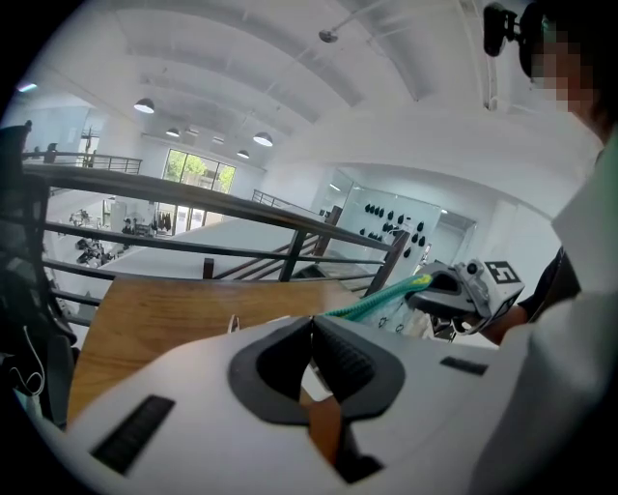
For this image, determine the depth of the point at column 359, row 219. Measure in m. approximately 4.52 meters
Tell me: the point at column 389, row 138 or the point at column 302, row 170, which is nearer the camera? the point at column 389, row 138
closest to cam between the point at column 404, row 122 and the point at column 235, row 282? the point at column 235, row 282
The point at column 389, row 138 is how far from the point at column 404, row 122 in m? approximately 0.40 meters
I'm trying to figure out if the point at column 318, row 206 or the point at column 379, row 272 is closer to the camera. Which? the point at column 379, row 272
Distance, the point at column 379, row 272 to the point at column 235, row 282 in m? approximately 1.75 meters
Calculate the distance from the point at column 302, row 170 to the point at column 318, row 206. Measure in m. approximately 1.27 meters
